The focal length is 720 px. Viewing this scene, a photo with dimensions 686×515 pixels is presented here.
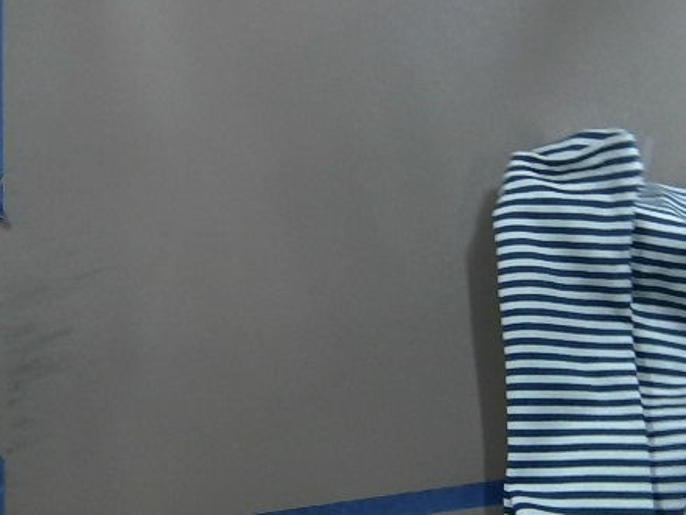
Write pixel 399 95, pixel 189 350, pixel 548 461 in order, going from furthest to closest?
pixel 399 95 > pixel 189 350 > pixel 548 461

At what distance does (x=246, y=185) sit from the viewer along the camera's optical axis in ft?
1.135

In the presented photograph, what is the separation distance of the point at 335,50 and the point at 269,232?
10.4cm

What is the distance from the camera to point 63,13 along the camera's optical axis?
0.375 meters

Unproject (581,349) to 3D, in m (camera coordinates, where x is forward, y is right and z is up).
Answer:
(0.309, 0.102, -0.039)

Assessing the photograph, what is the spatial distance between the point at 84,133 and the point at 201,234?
3.07 inches

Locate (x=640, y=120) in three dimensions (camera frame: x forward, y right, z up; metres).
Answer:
(0.368, 0.149, 0.069)

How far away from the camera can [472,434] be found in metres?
0.310

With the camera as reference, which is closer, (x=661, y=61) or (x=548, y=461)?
(x=548, y=461)

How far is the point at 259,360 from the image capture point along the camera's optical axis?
31.7cm

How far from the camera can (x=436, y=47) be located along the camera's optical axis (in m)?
0.376

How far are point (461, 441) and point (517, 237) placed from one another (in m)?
0.093

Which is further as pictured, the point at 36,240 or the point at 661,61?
the point at 661,61

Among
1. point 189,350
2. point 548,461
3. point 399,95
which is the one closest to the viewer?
point 548,461

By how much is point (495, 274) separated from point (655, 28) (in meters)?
0.165

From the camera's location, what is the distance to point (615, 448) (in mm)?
294

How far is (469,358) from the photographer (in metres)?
0.322

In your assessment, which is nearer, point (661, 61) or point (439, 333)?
point (439, 333)

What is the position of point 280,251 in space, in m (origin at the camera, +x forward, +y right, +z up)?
(0.335, -0.029, 0.003)

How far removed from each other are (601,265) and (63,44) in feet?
0.922

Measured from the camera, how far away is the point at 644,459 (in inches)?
11.51

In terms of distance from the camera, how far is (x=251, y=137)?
35.5 centimetres

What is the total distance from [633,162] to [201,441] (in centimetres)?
22.5
